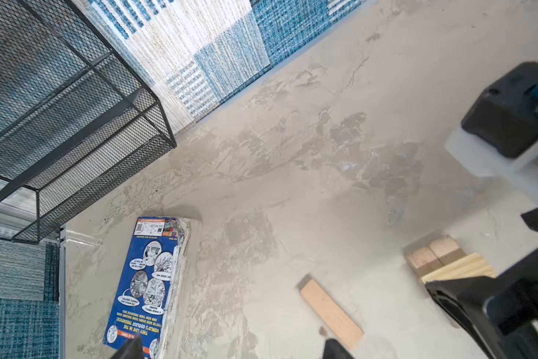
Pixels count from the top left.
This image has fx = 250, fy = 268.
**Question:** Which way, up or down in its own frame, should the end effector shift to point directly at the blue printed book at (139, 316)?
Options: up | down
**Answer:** down

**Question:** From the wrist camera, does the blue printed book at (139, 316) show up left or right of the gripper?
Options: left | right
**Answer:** left

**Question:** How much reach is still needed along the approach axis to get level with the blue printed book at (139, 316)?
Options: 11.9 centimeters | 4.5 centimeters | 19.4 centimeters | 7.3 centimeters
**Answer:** 19.4 centimeters

